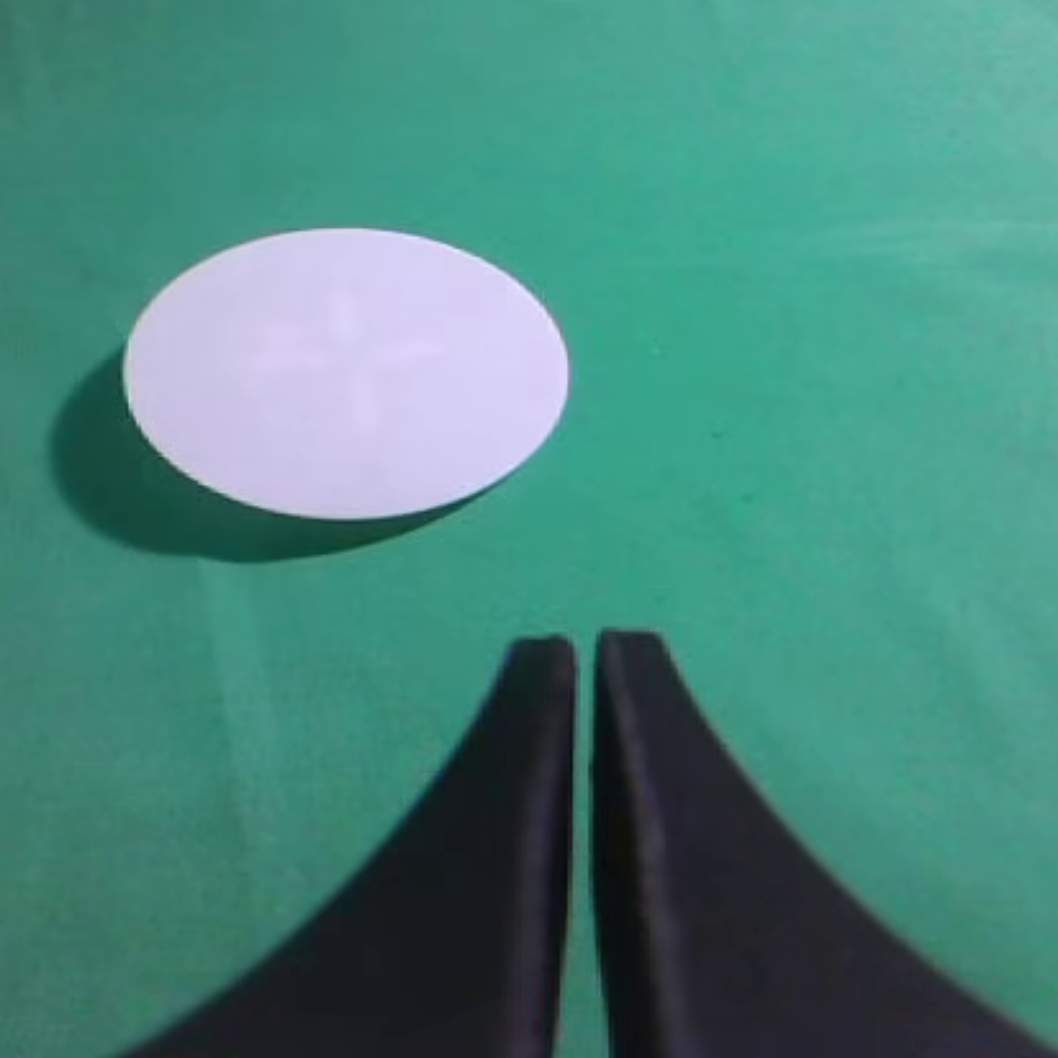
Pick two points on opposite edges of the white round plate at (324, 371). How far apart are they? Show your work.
Actual size ~ 11.9 cm
Edges: (124, 374), (568, 374)
Apparent size = 568 - 124 = 444 px
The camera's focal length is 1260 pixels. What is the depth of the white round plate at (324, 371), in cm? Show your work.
Distance = focal length * actual size / apparent size = 1260 * 11.9 / 444 = 33.8 cm
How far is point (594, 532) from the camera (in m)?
0.31
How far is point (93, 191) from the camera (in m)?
0.44
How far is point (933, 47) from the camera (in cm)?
50.2
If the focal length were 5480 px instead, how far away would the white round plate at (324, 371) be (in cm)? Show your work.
Distance = focal length * actual size / apparent size = 5480 * 11.9 / 444 = 146.9 cm
